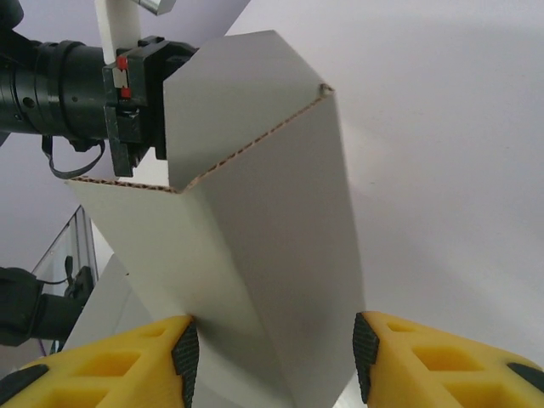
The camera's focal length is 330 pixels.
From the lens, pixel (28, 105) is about 187 mm away.
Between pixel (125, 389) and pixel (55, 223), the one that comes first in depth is pixel (125, 389).
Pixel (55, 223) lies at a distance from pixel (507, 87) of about 810 mm.
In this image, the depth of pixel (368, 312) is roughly 89 mm.
